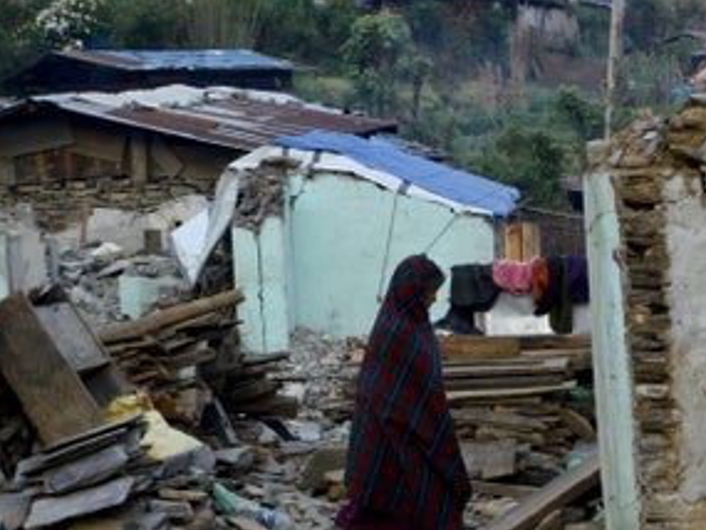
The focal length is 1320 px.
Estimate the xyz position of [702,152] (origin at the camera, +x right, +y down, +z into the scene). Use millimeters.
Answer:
(1183, -380, 4477)

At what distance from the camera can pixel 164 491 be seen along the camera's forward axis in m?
6.92

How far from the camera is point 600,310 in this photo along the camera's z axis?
194 inches

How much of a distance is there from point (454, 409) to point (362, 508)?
62.5 inches

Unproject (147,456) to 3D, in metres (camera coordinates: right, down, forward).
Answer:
(-1.11, 1.04, 7.12)

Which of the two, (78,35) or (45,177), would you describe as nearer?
(45,177)

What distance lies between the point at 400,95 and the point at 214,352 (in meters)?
26.0

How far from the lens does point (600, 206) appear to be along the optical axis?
15.5 feet

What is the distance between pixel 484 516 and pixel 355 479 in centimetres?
107

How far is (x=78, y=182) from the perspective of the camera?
63.9ft

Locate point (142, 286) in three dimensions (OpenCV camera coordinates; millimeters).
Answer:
(-2012, 210, 12720)

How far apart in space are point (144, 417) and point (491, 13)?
33414 mm

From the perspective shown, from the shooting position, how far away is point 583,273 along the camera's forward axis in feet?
26.1

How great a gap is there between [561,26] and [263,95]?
20.2 m

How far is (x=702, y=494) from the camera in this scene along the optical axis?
4.57 metres

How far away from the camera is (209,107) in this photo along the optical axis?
70.1 feet

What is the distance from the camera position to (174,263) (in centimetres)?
1364

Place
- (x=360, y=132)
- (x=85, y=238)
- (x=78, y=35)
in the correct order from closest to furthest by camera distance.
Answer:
(x=85, y=238), (x=360, y=132), (x=78, y=35)

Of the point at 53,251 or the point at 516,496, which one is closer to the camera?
the point at 516,496

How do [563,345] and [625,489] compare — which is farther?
[563,345]

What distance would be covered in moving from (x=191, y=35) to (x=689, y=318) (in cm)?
2957

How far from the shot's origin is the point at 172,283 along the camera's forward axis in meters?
12.9

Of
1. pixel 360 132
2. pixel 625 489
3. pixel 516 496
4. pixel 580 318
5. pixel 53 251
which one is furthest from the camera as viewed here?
pixel 360 132
